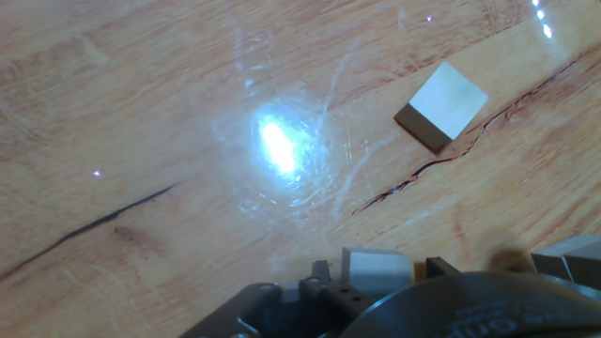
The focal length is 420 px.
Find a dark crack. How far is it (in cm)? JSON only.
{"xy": [111, 216], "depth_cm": 23.4}
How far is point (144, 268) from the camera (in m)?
0.232
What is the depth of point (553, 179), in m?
0.243
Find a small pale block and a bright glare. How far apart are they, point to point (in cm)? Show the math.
Small pale block: pixel (447, 102), depth ≈ 21.5 cm
Bright glare: pixel (280, 146), depth ≈ 24.1 cm
Offset across the image ≈ 8.9 cm
Depth offset = 24.1 - 21.5 = 2.6 cm
Distance = √(offset across the image² + depth offset²) = √(8.9² + 2.6²) = 9.3 cm
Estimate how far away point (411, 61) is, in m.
0.248
